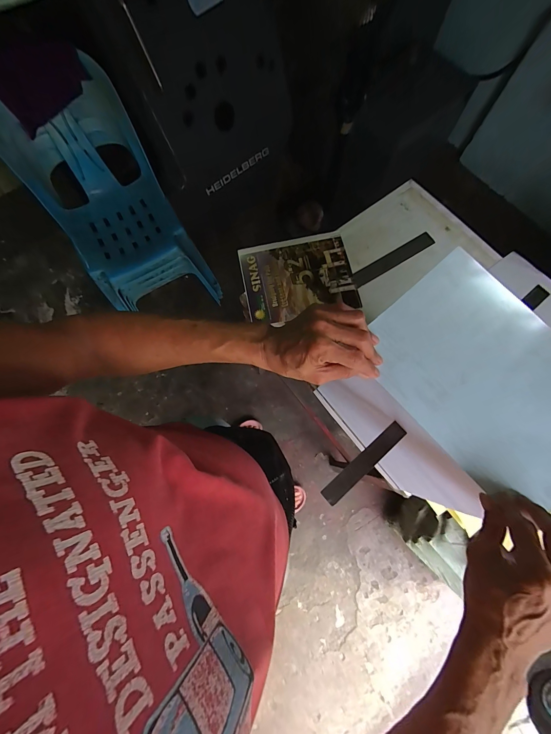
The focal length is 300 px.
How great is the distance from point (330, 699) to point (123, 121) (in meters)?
2.266

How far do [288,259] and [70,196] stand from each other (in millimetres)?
919

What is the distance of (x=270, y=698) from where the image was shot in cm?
121.5

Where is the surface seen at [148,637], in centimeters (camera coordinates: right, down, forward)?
(-6.8, 14.4, 16.0)

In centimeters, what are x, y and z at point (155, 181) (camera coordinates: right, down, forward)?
(-44.6, -69.0, 111.1)

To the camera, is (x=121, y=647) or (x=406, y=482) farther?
(x=406, y=482)

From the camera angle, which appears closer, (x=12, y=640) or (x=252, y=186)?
(x=12, y=640)

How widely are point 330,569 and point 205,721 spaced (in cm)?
137.8

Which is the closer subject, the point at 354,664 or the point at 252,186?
the point at 354,664

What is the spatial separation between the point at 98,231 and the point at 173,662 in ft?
4.472

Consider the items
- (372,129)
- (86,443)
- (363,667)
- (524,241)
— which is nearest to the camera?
(86,443)

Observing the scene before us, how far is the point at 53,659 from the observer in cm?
12.5

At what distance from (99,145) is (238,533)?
56.10 inches

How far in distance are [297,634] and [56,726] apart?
1520 mm

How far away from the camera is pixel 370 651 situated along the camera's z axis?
1239 millimetres

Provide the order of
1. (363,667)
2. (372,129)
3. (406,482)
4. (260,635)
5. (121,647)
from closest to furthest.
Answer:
1. (121,647)
2. (260,635)
3. (406,482)
4. (363,667)
5. (372,129)

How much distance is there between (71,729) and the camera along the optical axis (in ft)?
0.386

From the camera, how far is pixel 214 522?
0.276 m

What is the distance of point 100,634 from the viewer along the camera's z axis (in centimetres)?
14.2

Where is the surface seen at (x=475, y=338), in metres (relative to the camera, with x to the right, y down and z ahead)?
(0.250, -0.036, 0.376)

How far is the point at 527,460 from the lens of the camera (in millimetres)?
338

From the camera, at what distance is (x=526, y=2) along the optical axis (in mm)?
1260

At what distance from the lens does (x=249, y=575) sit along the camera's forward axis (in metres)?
0.275
